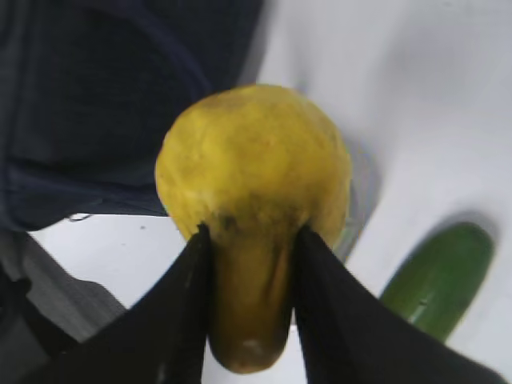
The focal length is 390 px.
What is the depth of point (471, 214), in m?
0.273
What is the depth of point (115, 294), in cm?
47.3
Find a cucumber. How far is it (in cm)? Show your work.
Position in the image: (434, 287)
Endpoints: (412, 253), (474, 295)
Size in pixels = sqrt((474 - 412)^2 + (295 - 253)^2) = 75 px
True size: about 4.8 cm
Distance = focal length * true size / size in pixels = 390 * 4.8 / 75 = 25.0 cm
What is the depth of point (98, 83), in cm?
26.4
